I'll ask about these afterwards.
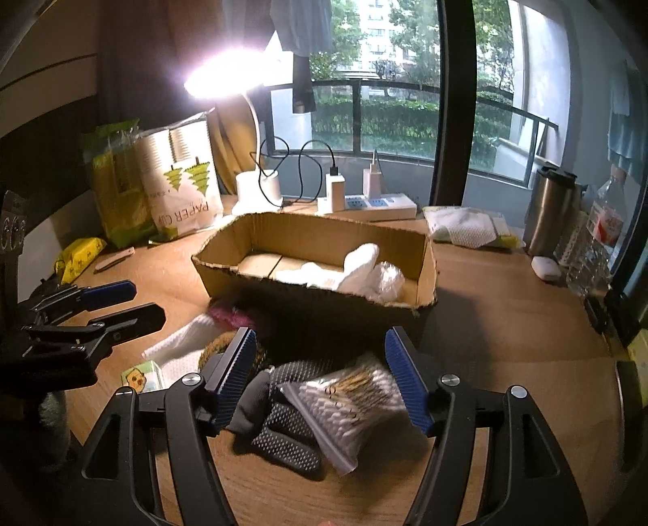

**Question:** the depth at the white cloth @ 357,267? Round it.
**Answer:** 25 cm

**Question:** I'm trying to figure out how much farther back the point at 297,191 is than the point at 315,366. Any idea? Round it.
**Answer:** 36 cm

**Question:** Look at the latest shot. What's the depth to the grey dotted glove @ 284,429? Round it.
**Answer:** 17 cm

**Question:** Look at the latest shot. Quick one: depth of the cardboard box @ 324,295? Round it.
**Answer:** 21 cm

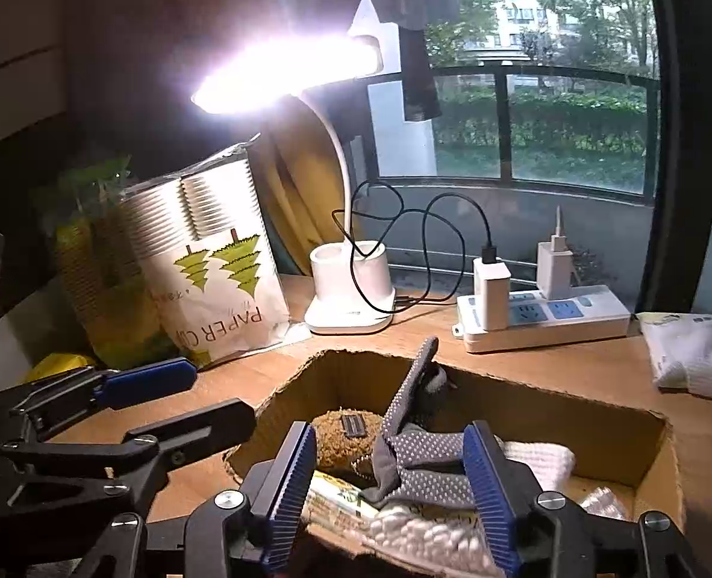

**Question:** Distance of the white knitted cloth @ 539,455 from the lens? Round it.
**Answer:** 18 cm

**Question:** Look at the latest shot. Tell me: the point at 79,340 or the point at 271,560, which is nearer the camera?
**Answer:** the point at 271,560

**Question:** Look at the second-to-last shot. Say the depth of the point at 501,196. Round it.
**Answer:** 149 cm

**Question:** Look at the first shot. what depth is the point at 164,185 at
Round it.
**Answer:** 36 cm

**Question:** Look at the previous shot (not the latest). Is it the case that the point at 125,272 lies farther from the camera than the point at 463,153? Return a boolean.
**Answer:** false

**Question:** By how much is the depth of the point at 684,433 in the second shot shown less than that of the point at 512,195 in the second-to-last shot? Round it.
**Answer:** 126 cm

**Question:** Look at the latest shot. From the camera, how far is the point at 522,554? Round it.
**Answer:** 6 cm

